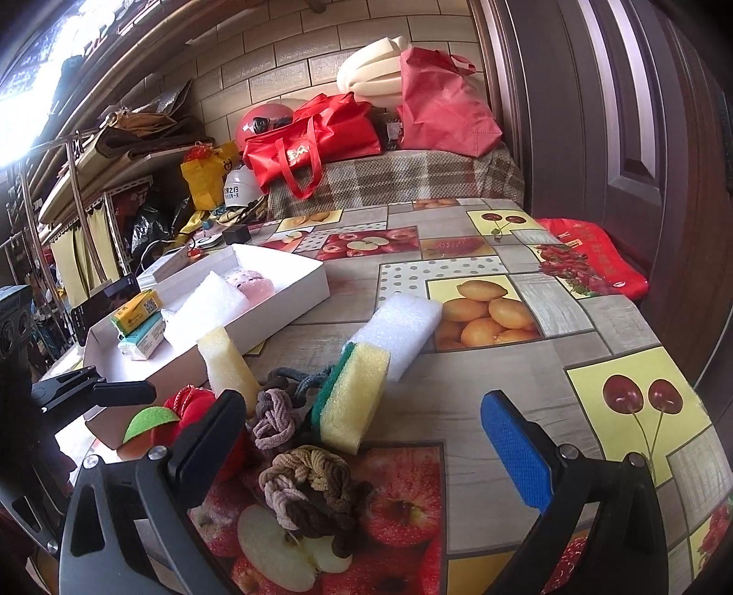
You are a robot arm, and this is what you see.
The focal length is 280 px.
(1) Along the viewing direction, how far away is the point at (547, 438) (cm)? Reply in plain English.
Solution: The distance between the lens and the point at (547, 438) is 6.9cm.
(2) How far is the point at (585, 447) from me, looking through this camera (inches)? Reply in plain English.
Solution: In camera coordinates, the point at (585, 447) has a depth of 4.6in.
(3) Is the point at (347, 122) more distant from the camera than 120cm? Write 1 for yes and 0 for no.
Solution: 0
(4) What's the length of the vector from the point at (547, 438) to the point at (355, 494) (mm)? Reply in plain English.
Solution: Measured in 3D, the distance from the point at (547, 438) to the point at (355, 494) is 100mm.
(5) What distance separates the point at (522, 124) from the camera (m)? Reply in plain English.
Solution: The point at (522, 124) lies at roughly 0.551m from the camera.
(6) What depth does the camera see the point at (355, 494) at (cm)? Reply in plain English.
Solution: The point at (355, 494) sits 12.4cm from the camera.
